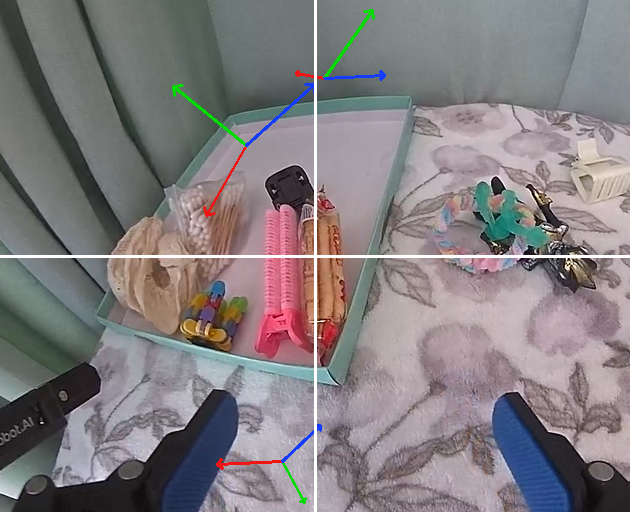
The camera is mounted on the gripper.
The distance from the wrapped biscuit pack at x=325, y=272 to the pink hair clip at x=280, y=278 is 0.04 meters.
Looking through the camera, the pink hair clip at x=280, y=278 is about 0.25 meters away.
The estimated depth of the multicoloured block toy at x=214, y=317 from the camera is 0.24 meters.
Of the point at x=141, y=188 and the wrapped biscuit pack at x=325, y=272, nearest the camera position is the wrapped biscuit pack at x=325, y=272.
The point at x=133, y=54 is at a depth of 0.29 meters.
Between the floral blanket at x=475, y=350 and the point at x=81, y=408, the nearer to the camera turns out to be the floral blanket at x=475, y=350.
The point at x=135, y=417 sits 0.25 meters from the camera.
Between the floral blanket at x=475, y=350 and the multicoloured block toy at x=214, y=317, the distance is 0.17 meters.
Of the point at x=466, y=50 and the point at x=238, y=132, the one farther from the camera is the point at x=238, y=132.
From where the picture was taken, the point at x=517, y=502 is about 0.14 meters away.
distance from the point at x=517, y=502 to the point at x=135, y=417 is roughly 0.27 meters
